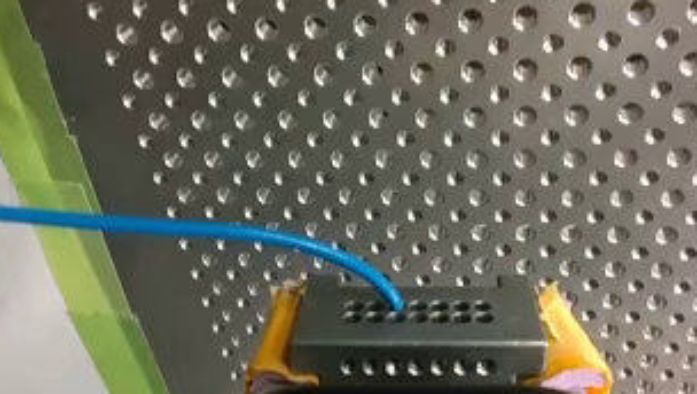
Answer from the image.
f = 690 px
What's the depth of the grey perforated connector block at x=420, y=321 in this frame in centimetres?
Answer:
Around 11.7 centimeters.
Please identify which of the surface at x=168, y=186 and the surface at x=163, y=1 is nearest the camera.
Answer:
The surface at x=163, y=1.
Who's closer to the camera, the surface at x=33, y=150 or the surface at x=461, y=28?
Answer:
The surface at x=461, y=28.
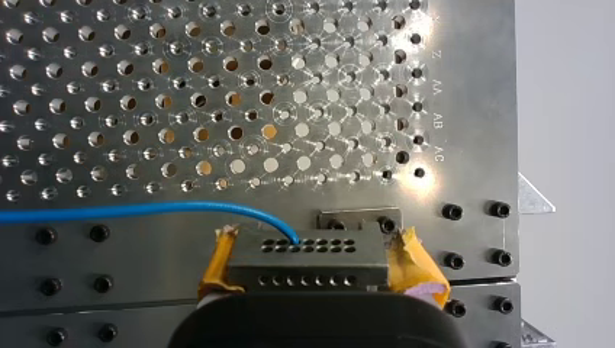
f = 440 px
What's the depth of the surface at x=287, y=147 in this frame in centimetres?
Answer:
Around 26.2 centimeters.
